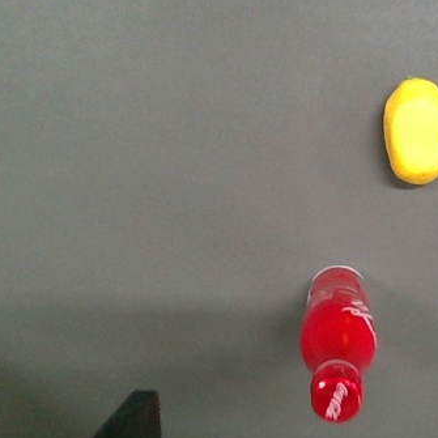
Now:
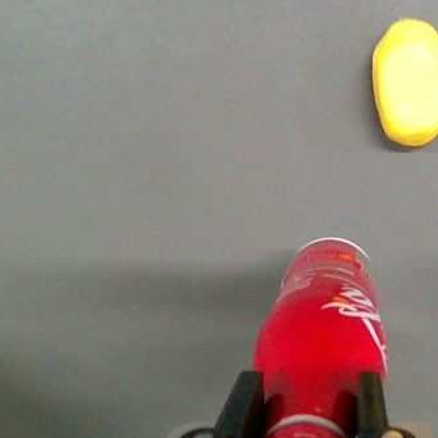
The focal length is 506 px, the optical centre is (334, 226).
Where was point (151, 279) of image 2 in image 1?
[176, 299]
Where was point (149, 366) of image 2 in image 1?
[170, 382]
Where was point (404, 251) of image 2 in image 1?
[407, 278]
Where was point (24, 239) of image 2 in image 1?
[60, 261]
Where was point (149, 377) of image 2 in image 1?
[169, 392]
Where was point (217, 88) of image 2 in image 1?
[246, 130]
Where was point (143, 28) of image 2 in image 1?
[183, 76]
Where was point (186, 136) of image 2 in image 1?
[216, 171]
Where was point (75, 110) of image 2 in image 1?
[117, 145]
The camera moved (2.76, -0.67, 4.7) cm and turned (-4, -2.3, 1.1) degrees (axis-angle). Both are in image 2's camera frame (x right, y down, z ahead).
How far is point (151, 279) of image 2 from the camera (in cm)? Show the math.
Match in image 1: (176, 299)
Lens distortion: small
Without the rotation = (176, 299) rotated by (4, 2.3, -1.1) degrees = (200, 265)
Shift in x = 200 − 151 = 49 px
Pixels from centre = 200 − 334 = -134 px
Depth = (focal length × move right − pixels from centre × move ahead) / shift = (506 × 2.76 − (-134) × 4.7) / 49 = (1396.56 − (-629.8)) / 49 = 2026.36 / 49 = 41.4 cm
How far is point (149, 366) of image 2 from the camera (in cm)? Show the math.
Match in image 1: (170, 382)
Lens distortion: small
Without the rotation = (170, 382) rotated by (4, 2.3, -1.1) degrees = (198, 345)
Shift in x = 198 − 149 = 49 px
Pixels from centre = 198 − 334 = -136 px
Depth = (focal length × move right − pixels from centre × move ahead) / shift = (506 × 2.76 − (-136) × 4.7) / 49 = (1396.56 − (-639.2)) / 49 = 2035.76 / 49 = 41.5 cm
